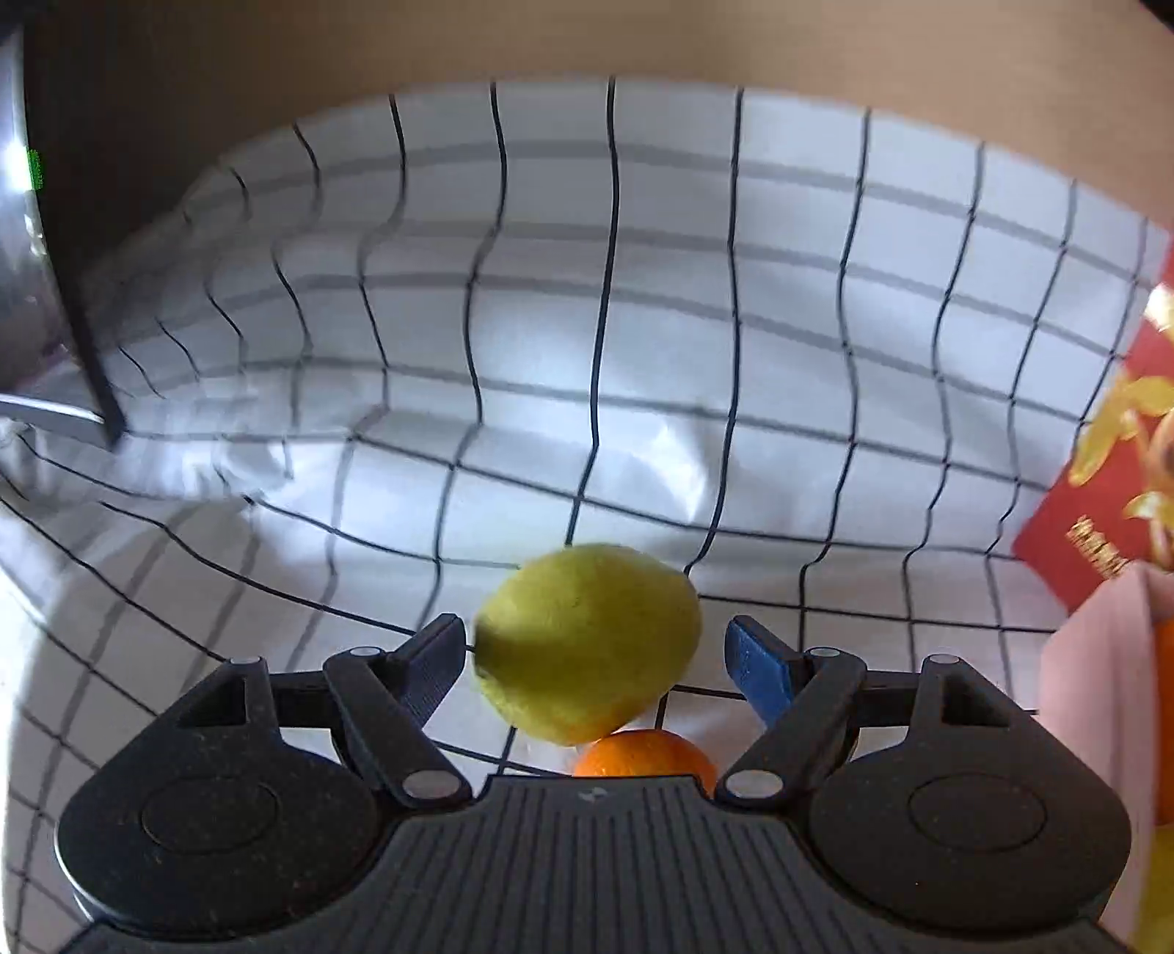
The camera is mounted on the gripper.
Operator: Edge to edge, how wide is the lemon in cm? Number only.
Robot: 6.5
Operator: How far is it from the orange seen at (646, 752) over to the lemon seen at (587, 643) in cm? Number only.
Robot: 3.4
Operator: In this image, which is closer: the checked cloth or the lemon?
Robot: lemon
